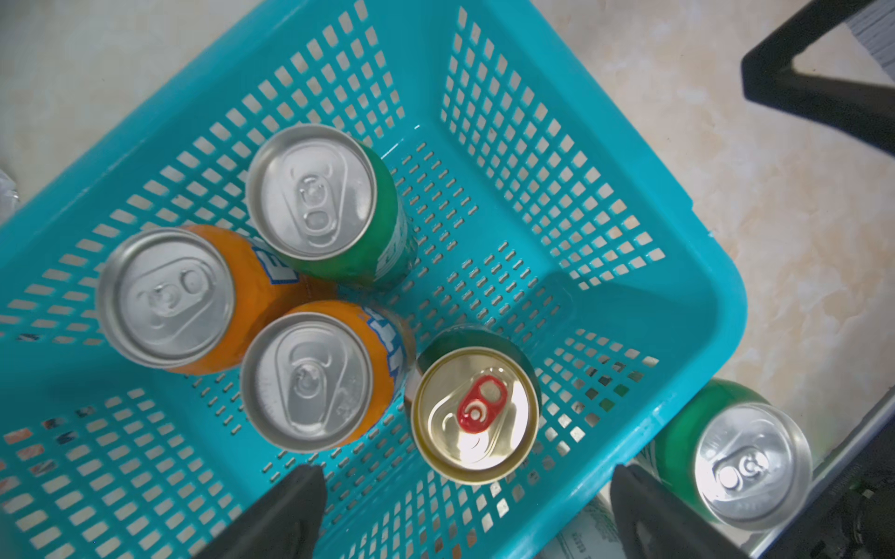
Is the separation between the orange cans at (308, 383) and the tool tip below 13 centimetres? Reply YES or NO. YES.
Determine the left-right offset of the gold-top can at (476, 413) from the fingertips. Right 0.7 centimetres.
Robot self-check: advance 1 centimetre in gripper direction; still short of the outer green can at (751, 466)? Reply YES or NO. YES.
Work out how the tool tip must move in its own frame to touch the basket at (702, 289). Right 11.7 centimetres, up 2.3 centimetres, forward 7.2 centimetres.
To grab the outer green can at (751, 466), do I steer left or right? Right.
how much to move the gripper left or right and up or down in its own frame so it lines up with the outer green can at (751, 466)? Right 13.0 centimetres, down 3.8 centimetres.
